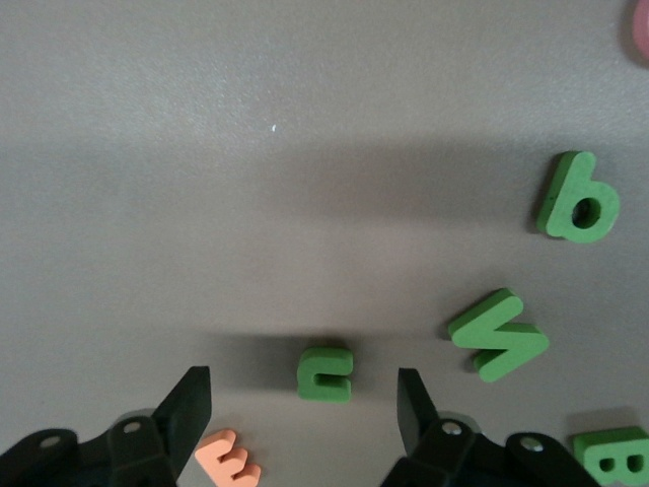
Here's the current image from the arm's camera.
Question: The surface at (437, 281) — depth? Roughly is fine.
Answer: Roughly 0.17 metres from the viewpoint.

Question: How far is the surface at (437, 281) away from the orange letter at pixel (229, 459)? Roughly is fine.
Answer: Looks like 0.13 metres.

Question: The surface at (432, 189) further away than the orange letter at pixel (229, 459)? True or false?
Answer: False.

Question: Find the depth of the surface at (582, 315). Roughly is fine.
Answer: Close to 0.17 metres.

